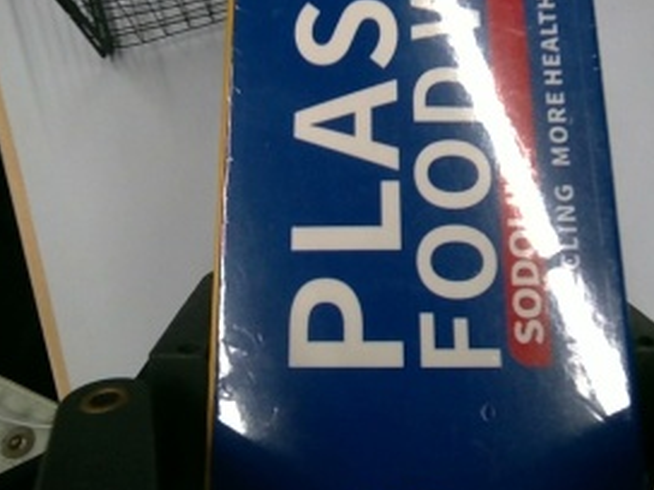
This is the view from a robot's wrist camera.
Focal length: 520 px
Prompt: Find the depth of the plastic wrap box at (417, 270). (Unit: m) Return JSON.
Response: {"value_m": 0.071}

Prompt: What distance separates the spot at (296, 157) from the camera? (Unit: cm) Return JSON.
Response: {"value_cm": 7.7}

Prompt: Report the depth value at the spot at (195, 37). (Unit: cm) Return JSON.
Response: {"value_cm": 29.1}

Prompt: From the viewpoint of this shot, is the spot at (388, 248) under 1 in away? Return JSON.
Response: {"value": false}

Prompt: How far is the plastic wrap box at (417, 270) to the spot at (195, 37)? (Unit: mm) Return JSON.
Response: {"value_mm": 263}

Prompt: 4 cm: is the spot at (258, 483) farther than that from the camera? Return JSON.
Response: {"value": true}

